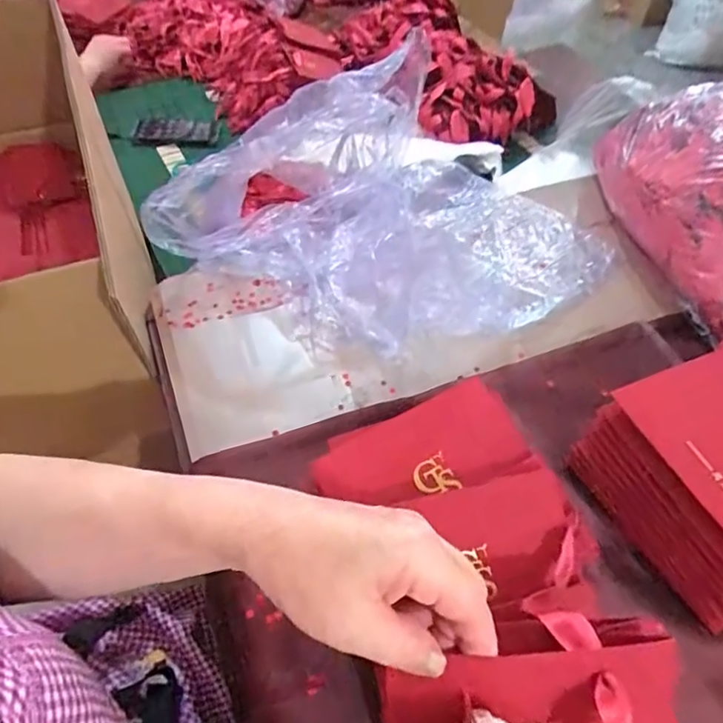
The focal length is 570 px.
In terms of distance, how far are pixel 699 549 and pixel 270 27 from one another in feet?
3.669

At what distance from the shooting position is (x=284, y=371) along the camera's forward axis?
48.3 cm

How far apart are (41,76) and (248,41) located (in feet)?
1.494

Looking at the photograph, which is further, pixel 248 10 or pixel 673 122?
pixel 248 10

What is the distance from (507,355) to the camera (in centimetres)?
49.1

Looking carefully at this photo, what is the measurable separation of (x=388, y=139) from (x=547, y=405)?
0.312 m

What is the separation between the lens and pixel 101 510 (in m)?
0.300

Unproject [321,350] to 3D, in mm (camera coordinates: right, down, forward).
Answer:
(-35, -10, 498)

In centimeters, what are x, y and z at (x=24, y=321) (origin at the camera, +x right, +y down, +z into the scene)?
(-27.9, -3.3, 47.2)

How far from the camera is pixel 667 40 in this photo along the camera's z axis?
2.361 meters

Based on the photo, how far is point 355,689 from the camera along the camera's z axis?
1.085 feet

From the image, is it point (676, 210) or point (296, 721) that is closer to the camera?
point (296, 721)

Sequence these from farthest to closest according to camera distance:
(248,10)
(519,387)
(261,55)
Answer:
1. (248,10)
2. (261,55)
3. (519,387)

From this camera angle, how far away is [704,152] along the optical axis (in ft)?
1.629

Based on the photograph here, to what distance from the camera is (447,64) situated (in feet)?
3.648

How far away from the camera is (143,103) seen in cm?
123.0

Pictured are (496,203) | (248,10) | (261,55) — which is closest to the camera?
(496,203)

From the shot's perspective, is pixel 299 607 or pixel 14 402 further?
pixel 14 402

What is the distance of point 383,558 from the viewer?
24.0 cm

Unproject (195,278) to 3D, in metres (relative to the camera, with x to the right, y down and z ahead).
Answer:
(-0.156, -0.078, 0.537)

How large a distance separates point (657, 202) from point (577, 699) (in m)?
0.425

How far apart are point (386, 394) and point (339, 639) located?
24.7 centimetres

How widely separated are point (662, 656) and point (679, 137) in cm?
44.9
